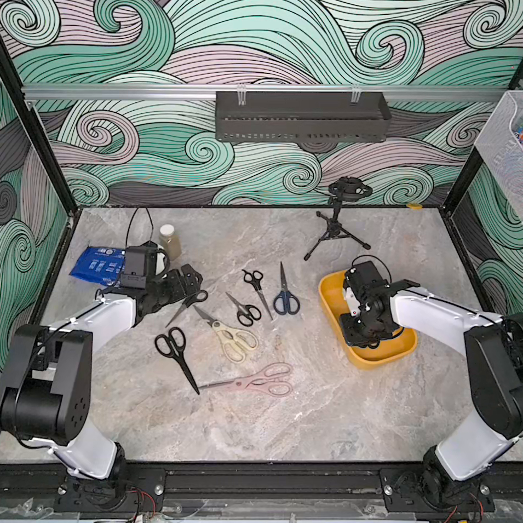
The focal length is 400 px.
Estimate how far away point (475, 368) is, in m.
0.494
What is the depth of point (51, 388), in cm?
47.5
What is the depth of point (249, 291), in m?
1.051
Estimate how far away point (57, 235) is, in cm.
120.3
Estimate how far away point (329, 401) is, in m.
0.863
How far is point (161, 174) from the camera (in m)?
1.210
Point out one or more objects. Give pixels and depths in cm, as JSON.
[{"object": "cream kitchen scissors", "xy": [234, 342], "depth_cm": 93.8}, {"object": "pink scissors", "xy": [267, 380], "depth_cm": 88.5}, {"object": "large black scissors", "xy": [172, 345], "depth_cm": 94.1}, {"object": "small spice bottle", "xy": [171, 242], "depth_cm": 104.8}, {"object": "black mini tripod", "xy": [347, 189], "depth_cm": 88.7}, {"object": "black base rail", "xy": [30, 484], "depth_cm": 76.2}]
